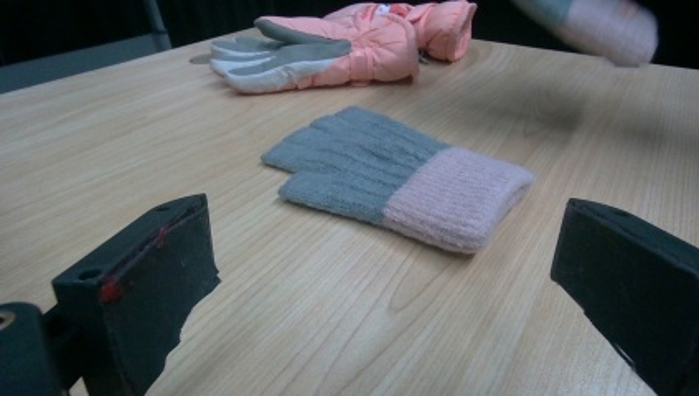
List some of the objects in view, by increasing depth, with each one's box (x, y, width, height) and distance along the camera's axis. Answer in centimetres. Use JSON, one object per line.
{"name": "pink gray winter glove", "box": [513, 0, 145, 66], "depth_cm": 21.8}
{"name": "gray pink knit glove", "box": [262, 107, 272, 145], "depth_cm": 22.6}
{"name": "pink gray winter glove", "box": [211, 15, 208, 79], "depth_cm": 34.4}
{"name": "pink gray winter glove", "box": [325, 0, 151, 63], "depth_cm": 37.6}

